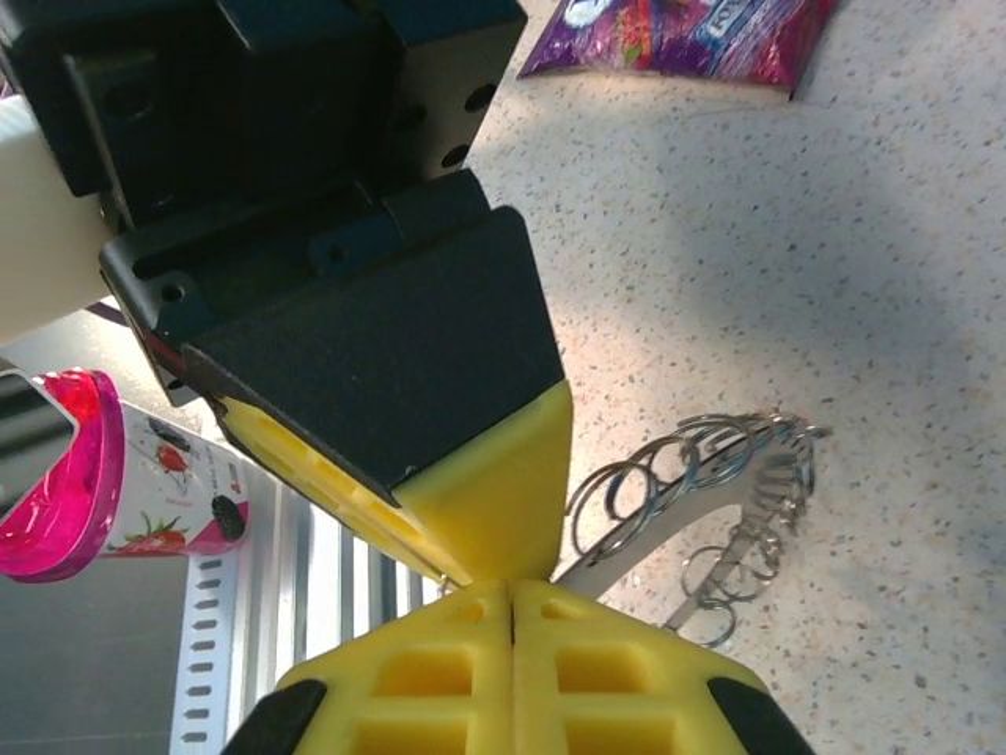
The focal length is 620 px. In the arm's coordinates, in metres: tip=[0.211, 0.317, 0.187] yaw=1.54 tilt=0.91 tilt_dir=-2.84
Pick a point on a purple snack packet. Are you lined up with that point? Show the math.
Purple snack packet: pixel (731, 40)
Where the gripper would land if it went straight down: (684, 623)
Gap right in the image: about 0.056 m
Gap up in the image: about 0.266 m
Image right, in the arm's axes = (cos(yaw), sin(yaw)) = (cos(1.54), sin(1.54)) = (0.031, 1.000)
Image up, in the arm's axes = (-sin(yaw), cos(yaw)) = (-1.000, 0.031)
Move = gap right * image right + gap up * image up = 0.056 * (0.031, 1.000) + 0.266 * (-1.000, 0.031) = (-0.264, 0.064) m
New position = tip + move = (0.211, 0.317) + (-0.264, 0.064) = (-0.053, 0.381) m
Length of the move = sqrt((-0.264)^2 + 0.064^2) = 0.272 m
Lined up (within 0.02 m)? 0.272 >= 0.02, so no
